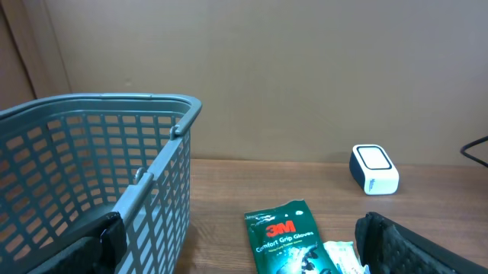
Prompt: Figure out the distance from the fingertips to the crinkled green glove packet. Round it.
Response: The crinkled green glove packet is 40 cm away.

